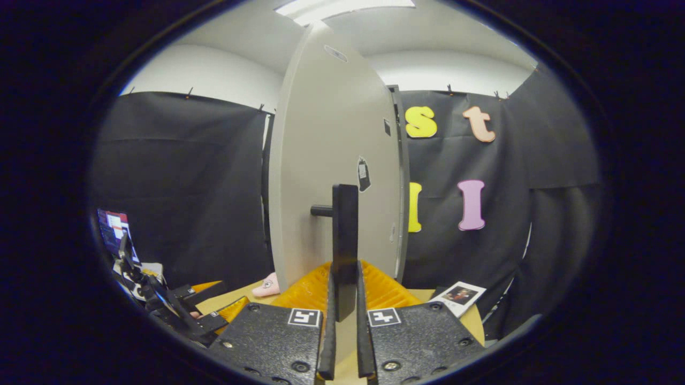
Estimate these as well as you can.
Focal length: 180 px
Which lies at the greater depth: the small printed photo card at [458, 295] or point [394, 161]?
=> The small printed photo card at [458, 295].
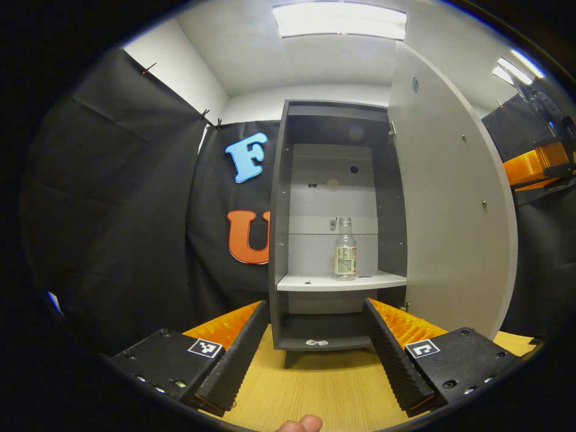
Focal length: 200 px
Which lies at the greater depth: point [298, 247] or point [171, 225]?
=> Point [171, 225].
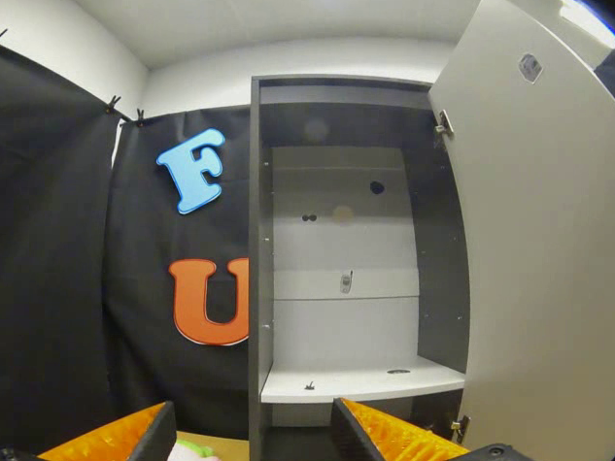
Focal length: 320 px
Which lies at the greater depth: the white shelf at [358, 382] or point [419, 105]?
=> Point [419, 105].
